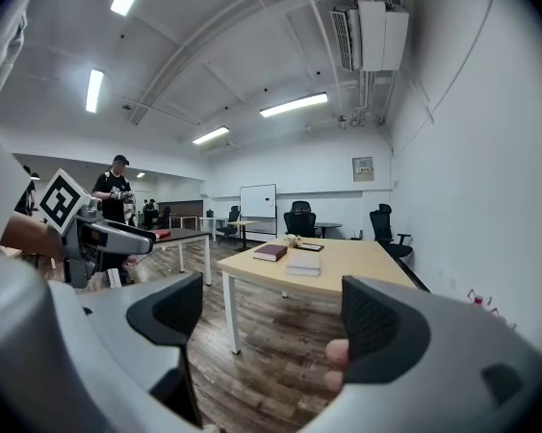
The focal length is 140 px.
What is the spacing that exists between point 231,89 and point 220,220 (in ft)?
11.449

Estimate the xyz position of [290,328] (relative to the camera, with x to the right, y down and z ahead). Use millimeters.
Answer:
(172, 1003, 1126)

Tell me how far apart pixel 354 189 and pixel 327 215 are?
0.863 meters

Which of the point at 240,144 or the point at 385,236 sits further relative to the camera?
the point at 240,144

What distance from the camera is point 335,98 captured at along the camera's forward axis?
2.203 meters

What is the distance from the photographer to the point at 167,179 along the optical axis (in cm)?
616.2

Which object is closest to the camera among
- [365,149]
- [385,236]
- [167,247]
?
[385,236]

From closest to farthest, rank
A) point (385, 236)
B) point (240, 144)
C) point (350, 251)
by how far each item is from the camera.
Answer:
1. point (350, 251)
2. point (385, 236)
3. point (240, 144)

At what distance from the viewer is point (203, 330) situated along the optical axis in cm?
104.0

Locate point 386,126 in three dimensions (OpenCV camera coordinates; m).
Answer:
(2.564, -1.940, 2.359)

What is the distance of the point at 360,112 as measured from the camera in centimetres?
227.7

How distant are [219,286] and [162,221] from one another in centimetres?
549.4

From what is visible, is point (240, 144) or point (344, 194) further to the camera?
point (240, 144)

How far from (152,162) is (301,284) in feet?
16.043

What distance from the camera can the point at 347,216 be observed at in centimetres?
313.2

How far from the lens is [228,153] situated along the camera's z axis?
4.650m

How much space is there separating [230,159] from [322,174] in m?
3.110

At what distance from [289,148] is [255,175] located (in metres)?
1.253

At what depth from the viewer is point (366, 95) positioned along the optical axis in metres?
1.789

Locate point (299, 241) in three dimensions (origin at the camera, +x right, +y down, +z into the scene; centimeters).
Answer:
(23.5, 20.9, 116.6)

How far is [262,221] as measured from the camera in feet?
13.638

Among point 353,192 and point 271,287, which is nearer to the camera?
point 271,287

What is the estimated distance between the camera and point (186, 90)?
2.083 metres
